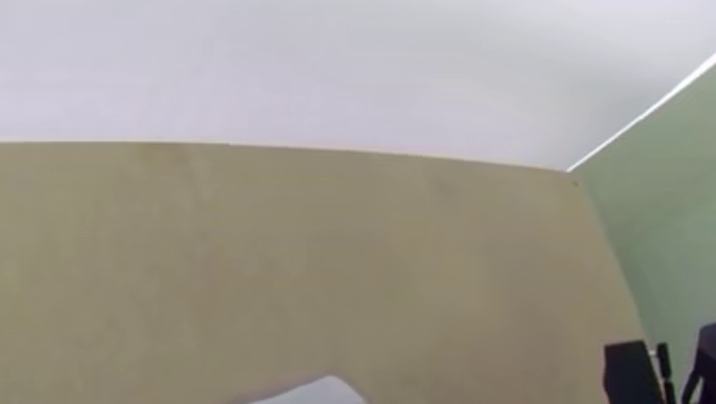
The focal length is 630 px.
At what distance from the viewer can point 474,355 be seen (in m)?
0.58

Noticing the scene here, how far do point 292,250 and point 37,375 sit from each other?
23.6 centimetres

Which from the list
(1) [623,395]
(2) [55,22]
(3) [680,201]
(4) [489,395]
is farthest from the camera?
(3) [680,201]

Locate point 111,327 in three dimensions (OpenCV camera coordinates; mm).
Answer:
(-166, 83, 398)

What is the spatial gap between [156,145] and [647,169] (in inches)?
48.68

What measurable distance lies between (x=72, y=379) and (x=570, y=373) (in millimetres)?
519

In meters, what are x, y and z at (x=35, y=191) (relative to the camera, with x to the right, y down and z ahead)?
(-0.231, -0.012, 0.417)

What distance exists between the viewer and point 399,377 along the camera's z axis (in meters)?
0.52

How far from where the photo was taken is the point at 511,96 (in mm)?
897

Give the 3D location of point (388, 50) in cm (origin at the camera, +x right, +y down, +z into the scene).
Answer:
(3.8, -17.2, 70.9)

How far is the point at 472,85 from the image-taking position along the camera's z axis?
0.83 metres

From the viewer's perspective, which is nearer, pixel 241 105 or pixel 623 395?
pixel 623 395

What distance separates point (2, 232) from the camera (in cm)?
38.7

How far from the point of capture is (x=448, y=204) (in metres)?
0.68

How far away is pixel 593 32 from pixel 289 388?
643 millimetres

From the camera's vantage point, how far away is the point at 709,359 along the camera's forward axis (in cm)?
28.5

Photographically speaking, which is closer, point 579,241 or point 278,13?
point 278,13

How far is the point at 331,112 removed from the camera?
0.78 meters

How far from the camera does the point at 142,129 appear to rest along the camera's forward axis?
0.67 m

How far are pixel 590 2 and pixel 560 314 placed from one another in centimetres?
39.0

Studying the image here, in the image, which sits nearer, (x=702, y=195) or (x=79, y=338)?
(x=79, y=338)

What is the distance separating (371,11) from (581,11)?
300 millimetres

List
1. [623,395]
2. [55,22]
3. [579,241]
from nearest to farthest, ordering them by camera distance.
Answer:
[623,395]
[55,22]
[579,241]
